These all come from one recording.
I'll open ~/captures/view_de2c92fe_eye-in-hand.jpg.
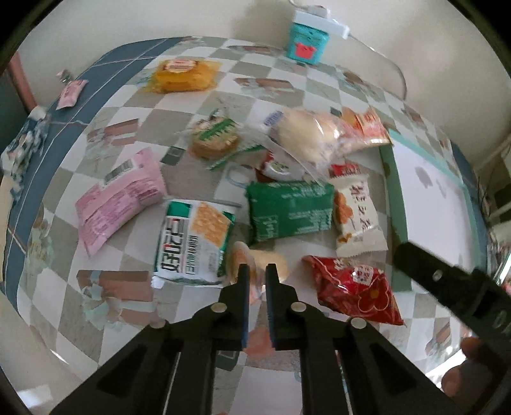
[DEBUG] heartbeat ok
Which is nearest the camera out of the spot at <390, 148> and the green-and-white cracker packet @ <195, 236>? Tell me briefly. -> The nearer one is the green-and-white cracker packet @ <195, 236>.
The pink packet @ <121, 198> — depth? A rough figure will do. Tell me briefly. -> Approximately 137 millimeters.
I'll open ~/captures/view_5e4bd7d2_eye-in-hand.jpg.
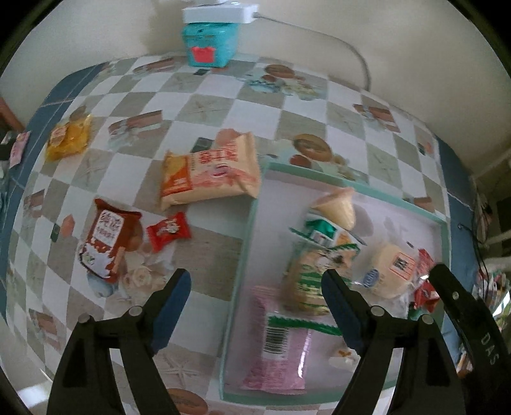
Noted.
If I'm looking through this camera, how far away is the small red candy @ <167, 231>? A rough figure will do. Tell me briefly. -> Depth: 169 millimeters.
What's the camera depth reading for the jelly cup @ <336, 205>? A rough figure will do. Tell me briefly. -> Somewhere near 167 millimeters.
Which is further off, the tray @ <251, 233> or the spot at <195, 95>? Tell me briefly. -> The spot at <195, 95> is farther.
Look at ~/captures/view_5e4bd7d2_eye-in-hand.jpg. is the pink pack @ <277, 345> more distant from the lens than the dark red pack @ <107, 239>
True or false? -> False.
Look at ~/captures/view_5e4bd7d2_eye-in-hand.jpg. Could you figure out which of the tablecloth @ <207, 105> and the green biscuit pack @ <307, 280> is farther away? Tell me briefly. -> The tablecloth is farther.
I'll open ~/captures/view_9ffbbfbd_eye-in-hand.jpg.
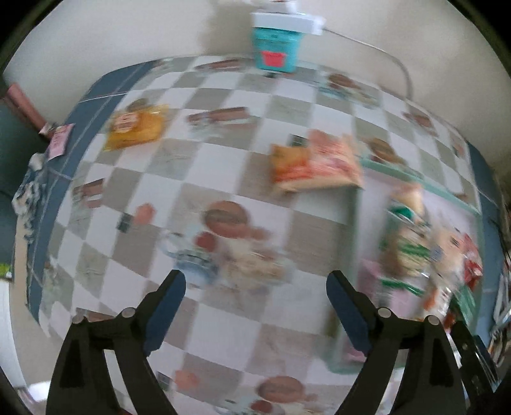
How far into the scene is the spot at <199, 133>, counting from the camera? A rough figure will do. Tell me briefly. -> The camera is 246 millimeters from the spot at <199, 133>.
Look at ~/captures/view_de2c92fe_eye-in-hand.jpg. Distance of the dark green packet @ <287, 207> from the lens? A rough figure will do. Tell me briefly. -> It's roughly 151 millimeters from the lens.
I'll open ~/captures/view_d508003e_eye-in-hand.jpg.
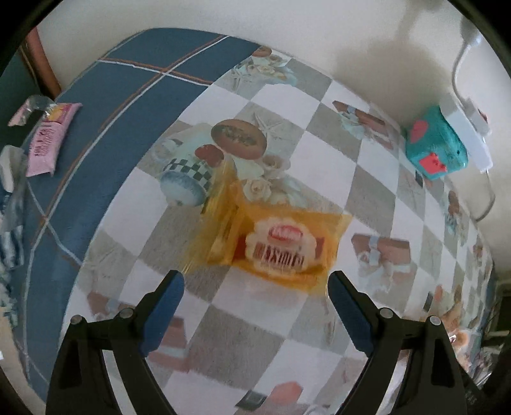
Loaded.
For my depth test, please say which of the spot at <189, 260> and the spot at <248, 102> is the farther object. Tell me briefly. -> The spot at <248, 102> is deeper.
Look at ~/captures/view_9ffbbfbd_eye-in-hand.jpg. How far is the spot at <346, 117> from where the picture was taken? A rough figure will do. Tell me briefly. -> 251 millimeters or so.
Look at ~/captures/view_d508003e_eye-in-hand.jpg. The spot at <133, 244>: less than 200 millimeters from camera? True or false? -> True.
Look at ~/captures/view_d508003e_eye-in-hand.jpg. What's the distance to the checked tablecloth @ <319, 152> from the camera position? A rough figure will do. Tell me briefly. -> About 180 millimeters.
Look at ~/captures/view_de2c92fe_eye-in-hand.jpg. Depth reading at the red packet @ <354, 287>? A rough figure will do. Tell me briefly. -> Close to 115 millimeters.
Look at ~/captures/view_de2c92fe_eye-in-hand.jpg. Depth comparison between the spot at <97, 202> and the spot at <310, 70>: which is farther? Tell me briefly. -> Looks like the spot at <310, 70>.
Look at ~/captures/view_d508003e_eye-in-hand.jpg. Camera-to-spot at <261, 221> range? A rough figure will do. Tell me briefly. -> Depth: 105 millimeters.
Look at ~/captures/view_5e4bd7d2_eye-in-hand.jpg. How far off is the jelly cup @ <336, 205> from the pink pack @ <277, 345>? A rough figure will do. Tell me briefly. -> Straight line: 129 millimeters.
